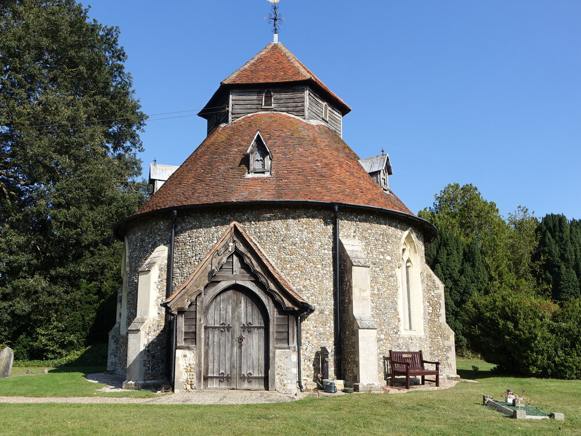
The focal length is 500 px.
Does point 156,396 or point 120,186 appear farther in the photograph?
point 120,186

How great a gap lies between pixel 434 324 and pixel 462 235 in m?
24.2

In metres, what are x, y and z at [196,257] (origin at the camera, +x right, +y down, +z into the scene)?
(-2.89, 1.22, 15.13)

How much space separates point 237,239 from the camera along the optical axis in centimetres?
1377

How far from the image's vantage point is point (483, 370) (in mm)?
21153

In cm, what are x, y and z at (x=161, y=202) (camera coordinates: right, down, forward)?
(-433, -53, 1660)

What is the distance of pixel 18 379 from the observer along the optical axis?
53.1 feet

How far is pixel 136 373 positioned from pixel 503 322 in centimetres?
1179

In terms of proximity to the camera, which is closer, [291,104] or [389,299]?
[389,299]

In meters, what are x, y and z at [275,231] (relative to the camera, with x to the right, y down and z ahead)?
(-0.47, 0.40, 14.89)

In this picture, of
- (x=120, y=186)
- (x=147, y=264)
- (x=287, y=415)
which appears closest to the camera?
(x=287, y=415)

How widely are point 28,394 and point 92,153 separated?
16.0 m

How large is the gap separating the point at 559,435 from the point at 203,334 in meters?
8.42

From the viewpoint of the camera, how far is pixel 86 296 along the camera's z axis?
80.2ft

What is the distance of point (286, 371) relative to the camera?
504 inches

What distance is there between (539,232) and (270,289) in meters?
33.5

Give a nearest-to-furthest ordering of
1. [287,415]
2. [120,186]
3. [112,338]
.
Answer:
[287,415] < [112,338] < [120,186]

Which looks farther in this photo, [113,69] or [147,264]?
[113,69]

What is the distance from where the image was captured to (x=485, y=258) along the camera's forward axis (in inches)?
1457

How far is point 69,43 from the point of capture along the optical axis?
2703 centimetres

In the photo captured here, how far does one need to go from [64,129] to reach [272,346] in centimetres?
1834

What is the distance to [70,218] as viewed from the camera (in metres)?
24.0

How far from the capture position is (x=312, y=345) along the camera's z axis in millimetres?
14214
